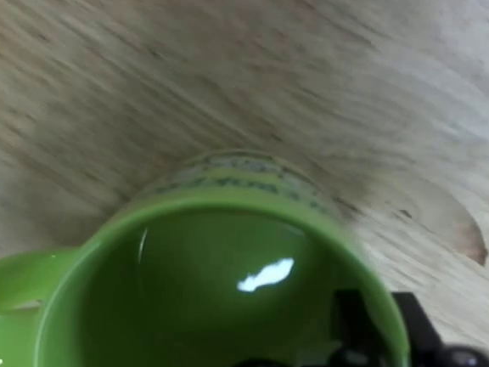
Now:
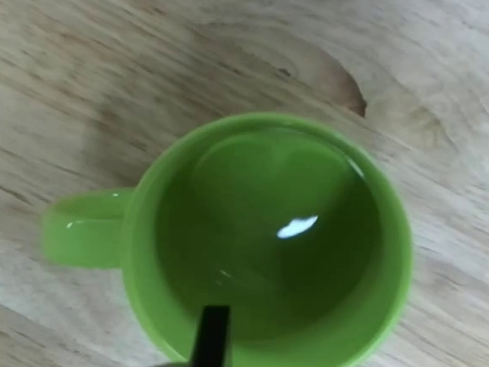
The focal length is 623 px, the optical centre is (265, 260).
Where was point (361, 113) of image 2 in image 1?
[481, 262]
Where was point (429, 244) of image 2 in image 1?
out of view
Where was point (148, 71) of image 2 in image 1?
hidden
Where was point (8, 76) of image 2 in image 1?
[89, 193]
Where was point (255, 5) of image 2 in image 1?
[384, 141]
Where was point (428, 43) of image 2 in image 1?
out of view
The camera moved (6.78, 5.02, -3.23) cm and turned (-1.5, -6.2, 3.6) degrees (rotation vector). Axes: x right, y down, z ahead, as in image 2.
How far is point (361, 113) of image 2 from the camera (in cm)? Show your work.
In image 1: (481, 262)
Lens distortion: small
Corrected for the turn = (481, 262) rotated by (1.5, 6.2, -3.6) degrees = (559, 229)
Disparity in x = 559 - 361 = 198 px
Pixels from centre = 559 - 265 = 294 px
Depth = (focal length * move right - pixels from centre * move ahead) / disparity = (623 * 6.78 - 294 * (-3.23)) / 198 = (4223.94 - (-949.62)) / 198 = 5173.56 / 198 = 26.1 cm
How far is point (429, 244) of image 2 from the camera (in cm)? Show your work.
In image 1: out of view, so can't triangulate
Estimated depth ≈ 27.6 cm
